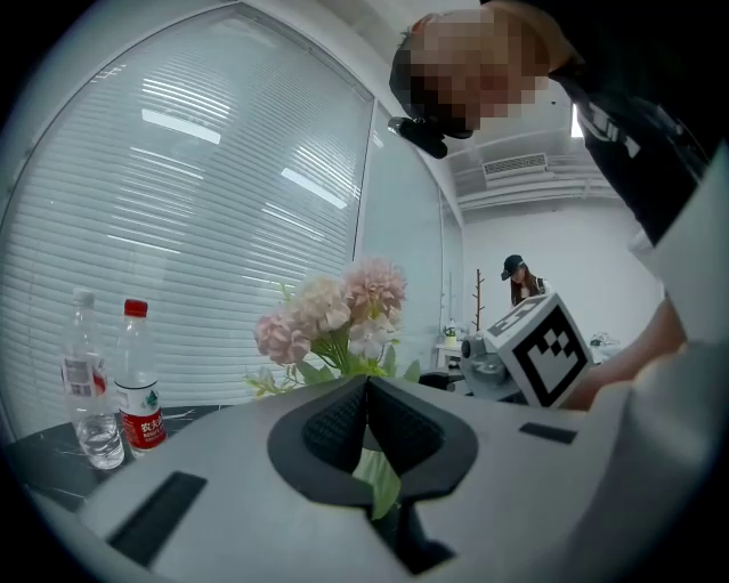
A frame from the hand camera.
Question: Which one's nearer, the spot at pixel (x=463, y=283) or the spot at pixel (x=264, y=146)? Use a full sentence.
Answer: Looking at the spot at pixel (x=463, y=283) and the spot at pixel (x=264, y=146), what sits nearer the lens is the spot at pixel (x=264, y=146).

Question: Depth reading at the spot at pixel (x=315, y=224)? Use a full sentence.
Answer: Relative to the camera, the spot at pixel (x=315, y=224) sits at a depth of 0.535 m.

Question: How distant is the spot at pixel (x=489, y=223) from the spot at pixel (x=315, y=224)? Use a full sentence.
Answer: The real-world distance between the spot at pixel (x=315, y=224) and the spot at pixel (x=489, y=223) is approximately 2.821 m.

Question: The spot at pixel (x=451, y=151) is how far from the camera? Use a full sentence.
Answer: The estimated depth of the spot at pixel (x=451, y=151) from the camera is 1.944 m.

Question: Estimate the distance from the camera to the spot at pixel (x=489, y=223). Use a full sentence.
Answer: The camera is separated from the spot at pixel (x=489, y=223) by 2.215 m.

Question: the depth at the spot at pixel (x=285, y=399)? Use a full sentence.
Answer: Relative to the camera, the spot at pixel (x=285, y=399) sits at a depth of 0.071 m.

